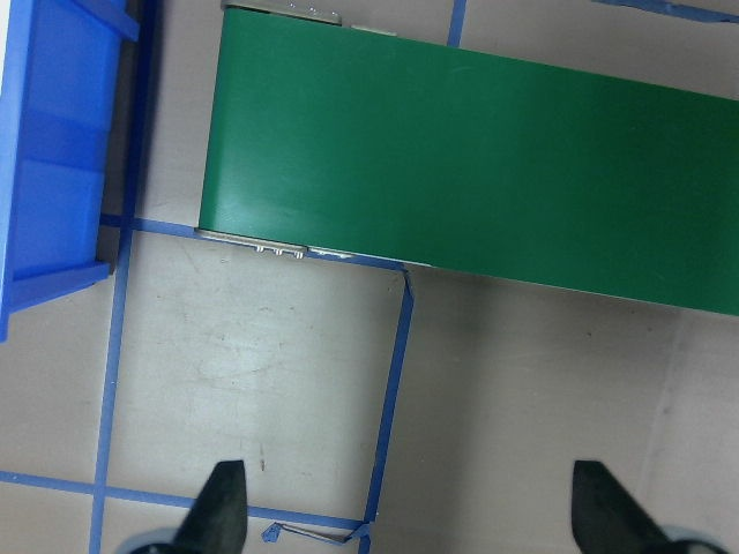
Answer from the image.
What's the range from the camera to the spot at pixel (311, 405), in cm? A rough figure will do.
47

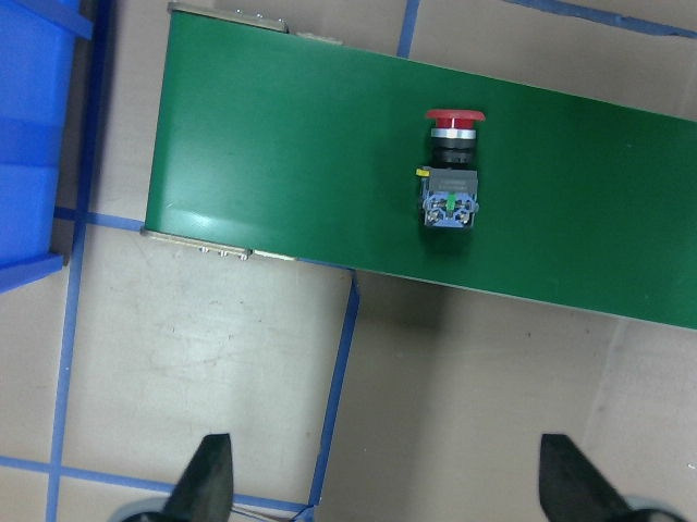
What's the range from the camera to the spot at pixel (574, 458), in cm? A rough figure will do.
13

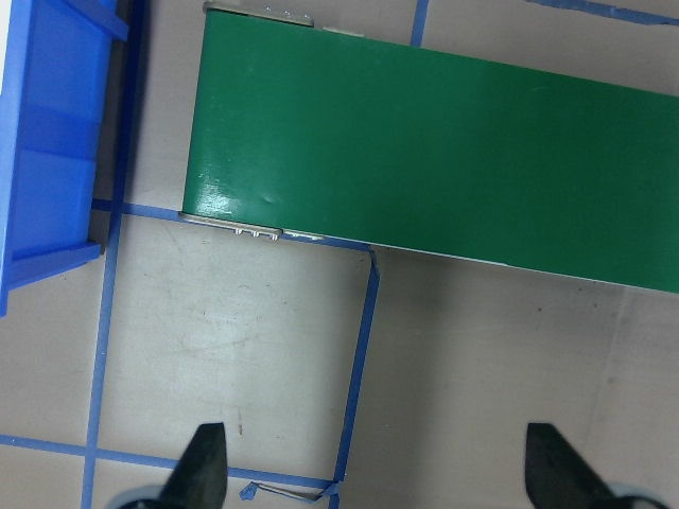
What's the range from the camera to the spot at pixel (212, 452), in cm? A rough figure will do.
13

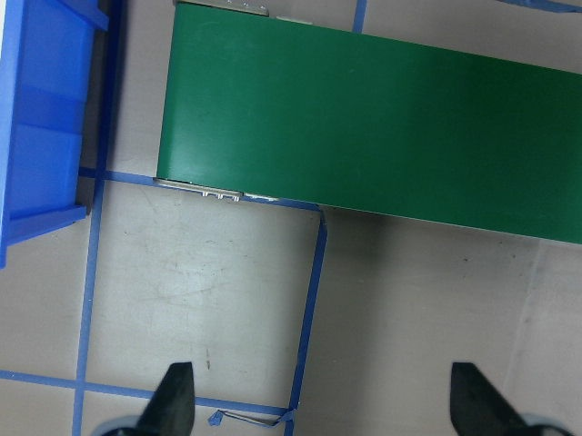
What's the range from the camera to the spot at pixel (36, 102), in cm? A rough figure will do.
34

